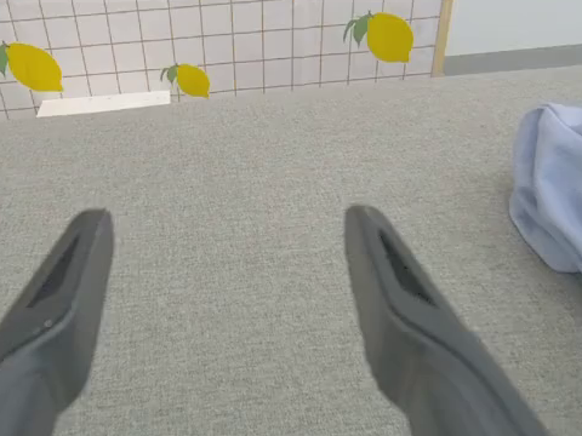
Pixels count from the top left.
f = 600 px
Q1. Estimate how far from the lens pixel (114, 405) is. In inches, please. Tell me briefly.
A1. From the lens, pixel (114, 405) is about 9.5 inches away.

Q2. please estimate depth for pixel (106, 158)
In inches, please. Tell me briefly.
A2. The camera sees pixel (106, 158) at a depth of 15.4 inches.

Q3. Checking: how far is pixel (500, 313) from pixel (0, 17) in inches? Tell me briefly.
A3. In the real scene, pixel (500, 313) and pixel (0, 17) are separated by 33.7 inches, point to point.

